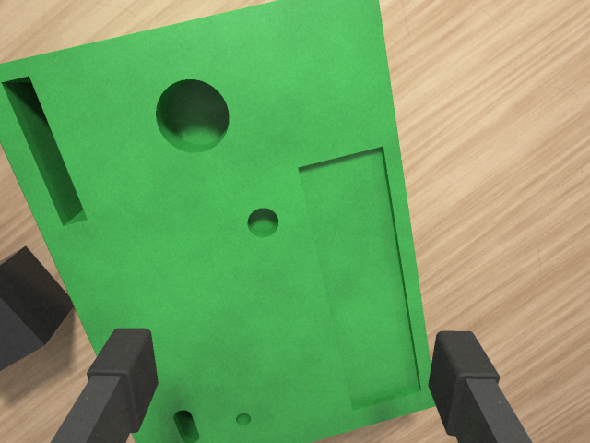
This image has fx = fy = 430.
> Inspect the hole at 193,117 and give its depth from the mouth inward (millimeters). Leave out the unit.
28
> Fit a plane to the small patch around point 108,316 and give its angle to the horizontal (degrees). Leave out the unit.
0
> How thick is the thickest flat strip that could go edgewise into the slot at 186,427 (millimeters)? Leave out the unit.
9
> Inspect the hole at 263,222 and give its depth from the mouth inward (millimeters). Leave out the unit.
9
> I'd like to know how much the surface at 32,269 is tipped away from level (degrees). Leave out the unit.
90
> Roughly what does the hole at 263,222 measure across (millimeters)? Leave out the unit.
14
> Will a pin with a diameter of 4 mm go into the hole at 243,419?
yes
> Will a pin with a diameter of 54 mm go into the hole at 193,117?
no
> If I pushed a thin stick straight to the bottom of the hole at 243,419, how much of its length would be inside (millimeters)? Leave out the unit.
4
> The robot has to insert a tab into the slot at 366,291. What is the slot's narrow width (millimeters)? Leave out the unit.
39
